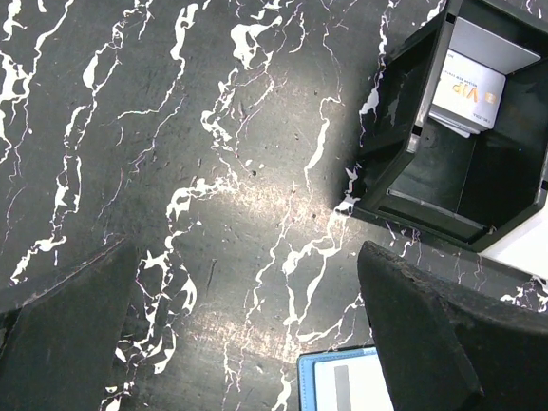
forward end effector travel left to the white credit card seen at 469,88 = 21.3 centimetres.
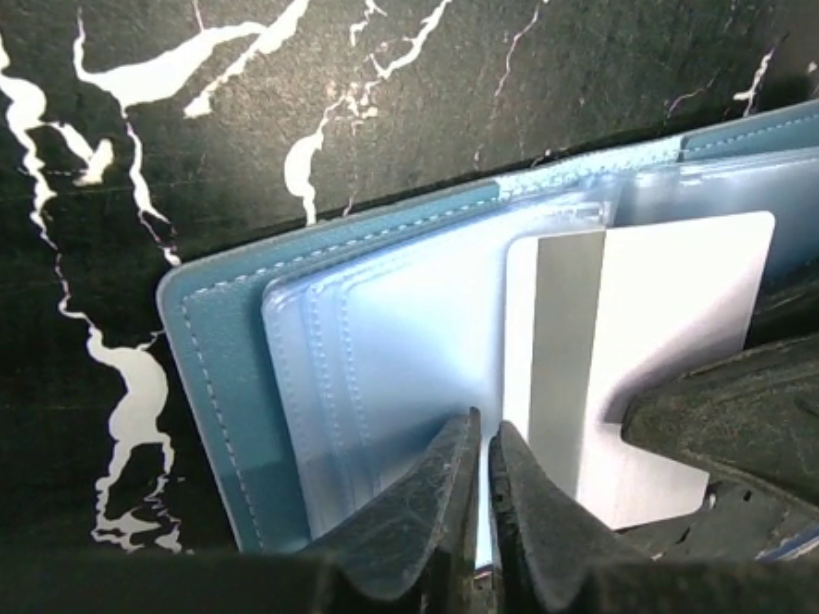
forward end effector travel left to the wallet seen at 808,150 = 4.5 centimetres.
